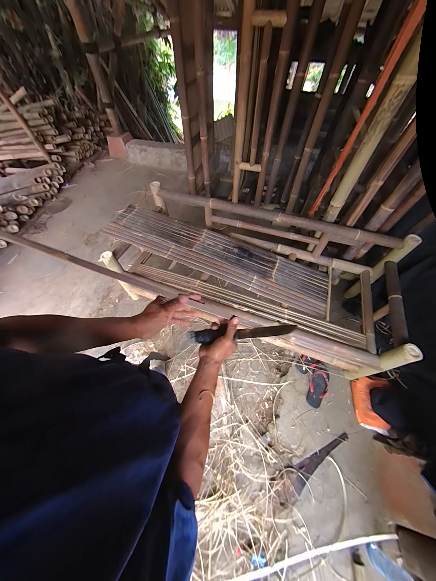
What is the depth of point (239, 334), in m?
0.479
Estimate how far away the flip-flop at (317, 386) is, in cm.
114.8
